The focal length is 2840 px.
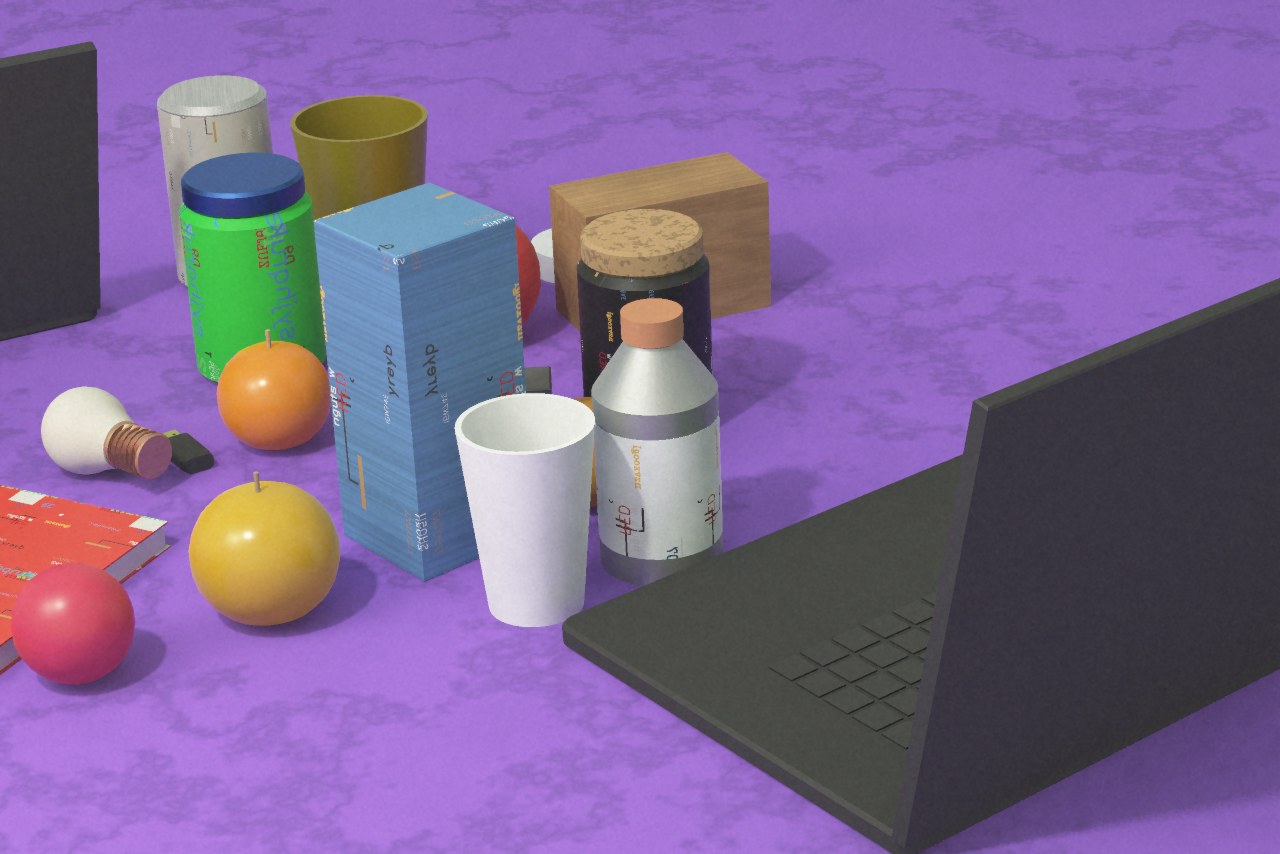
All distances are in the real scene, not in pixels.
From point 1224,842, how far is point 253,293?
661 mm

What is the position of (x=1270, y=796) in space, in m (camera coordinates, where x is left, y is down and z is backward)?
(-0.267, 0.157, -1.206)

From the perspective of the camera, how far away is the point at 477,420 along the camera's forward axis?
53.49 inches

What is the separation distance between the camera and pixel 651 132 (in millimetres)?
1977

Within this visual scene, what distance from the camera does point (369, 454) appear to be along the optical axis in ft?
4.62

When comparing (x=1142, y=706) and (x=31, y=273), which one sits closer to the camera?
(x=1142, y=706)

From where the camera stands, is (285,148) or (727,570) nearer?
(727,570)

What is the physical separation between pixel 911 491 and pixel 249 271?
1.304 ft

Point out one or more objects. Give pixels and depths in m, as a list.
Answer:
- USB stick (189, 453): 1.525 m
- ball (73, 623): 1.297 m

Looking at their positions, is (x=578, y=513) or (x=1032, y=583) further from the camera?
(x=578, y=513)

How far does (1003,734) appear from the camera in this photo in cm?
117.0

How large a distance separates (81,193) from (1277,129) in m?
0.81

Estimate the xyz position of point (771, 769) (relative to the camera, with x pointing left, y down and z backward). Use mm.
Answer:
(-57, 148, -1230)

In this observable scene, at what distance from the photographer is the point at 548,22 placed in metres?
2.21

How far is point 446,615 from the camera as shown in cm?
137.5

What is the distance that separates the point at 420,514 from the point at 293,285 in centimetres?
25.4

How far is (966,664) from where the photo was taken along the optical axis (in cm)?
112.4

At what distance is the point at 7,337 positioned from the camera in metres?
1.70
